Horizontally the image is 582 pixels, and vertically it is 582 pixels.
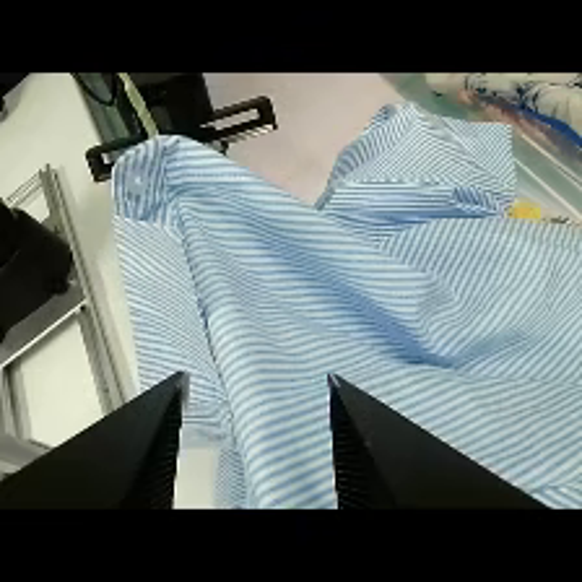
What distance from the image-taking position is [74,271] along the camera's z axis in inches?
28.72

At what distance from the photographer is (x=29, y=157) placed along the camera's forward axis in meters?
0.904

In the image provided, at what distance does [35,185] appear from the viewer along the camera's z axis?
0.846m

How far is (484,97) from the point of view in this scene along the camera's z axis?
21.67 inches

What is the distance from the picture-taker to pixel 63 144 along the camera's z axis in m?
0.871

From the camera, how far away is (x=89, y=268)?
0.730 metres
